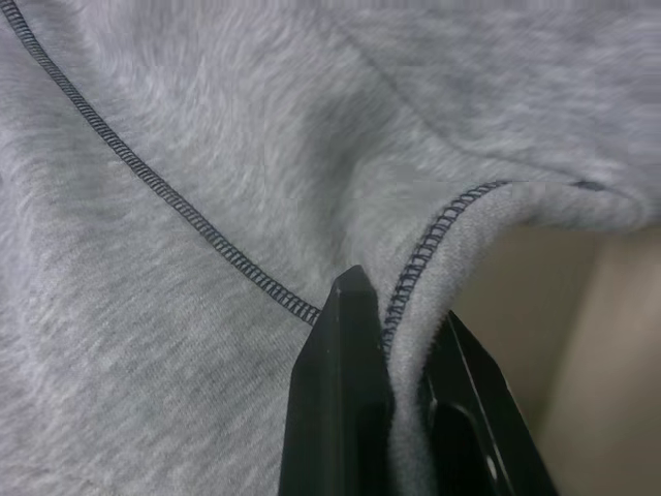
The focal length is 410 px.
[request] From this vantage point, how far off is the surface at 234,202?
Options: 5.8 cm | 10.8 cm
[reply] 10.8 cm
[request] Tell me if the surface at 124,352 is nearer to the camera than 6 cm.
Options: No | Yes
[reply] No
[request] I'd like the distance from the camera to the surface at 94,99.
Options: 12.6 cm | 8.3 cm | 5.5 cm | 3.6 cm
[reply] 12.6 cm
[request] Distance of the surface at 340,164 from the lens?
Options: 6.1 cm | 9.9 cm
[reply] 9.9 cm
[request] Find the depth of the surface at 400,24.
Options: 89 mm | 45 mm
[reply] 89 mm
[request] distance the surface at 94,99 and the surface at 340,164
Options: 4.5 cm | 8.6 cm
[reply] 8.6 cm
